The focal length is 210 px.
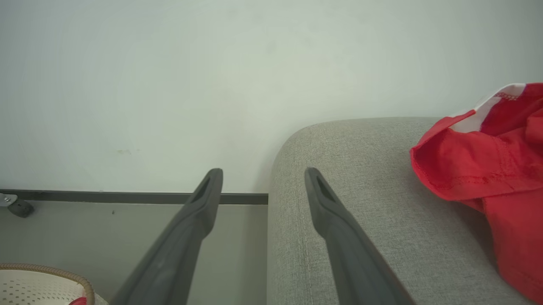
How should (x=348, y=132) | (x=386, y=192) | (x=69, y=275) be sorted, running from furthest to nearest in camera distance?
(x=69, y=275)
(x=348, y=132)
(x=386, y=192)

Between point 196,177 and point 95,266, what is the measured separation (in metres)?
0.343

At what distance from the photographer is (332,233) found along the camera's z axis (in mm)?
79

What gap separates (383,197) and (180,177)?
51.2 cm

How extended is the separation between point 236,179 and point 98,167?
38.1cm

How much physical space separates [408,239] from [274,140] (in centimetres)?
33.8

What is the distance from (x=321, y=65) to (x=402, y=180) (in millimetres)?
236

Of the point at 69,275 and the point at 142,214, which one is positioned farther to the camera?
the point at 142,214

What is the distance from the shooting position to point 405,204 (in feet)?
0.674

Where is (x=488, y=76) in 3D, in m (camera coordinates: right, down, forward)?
(0.378, -0.162, 0.345)

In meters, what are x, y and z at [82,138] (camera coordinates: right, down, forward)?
(-0.461, -0.073, 0.485)

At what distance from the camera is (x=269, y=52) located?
0.344 metres

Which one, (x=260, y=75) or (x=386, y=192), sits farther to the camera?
(x=260, y=75)

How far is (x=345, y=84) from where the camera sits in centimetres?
37.5

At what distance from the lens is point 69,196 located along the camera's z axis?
644mm

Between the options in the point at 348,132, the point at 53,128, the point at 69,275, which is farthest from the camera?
the point at 53,128

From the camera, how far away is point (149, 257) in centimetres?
6.3

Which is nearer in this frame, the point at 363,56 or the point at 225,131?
the point at 363,56

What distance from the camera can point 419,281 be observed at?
155 mm

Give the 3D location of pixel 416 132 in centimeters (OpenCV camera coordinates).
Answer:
(21.0, -5.3, 29.9)

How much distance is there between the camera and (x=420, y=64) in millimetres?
344

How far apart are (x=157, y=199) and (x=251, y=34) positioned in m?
0.538

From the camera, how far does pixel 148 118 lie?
44.3 centimetres
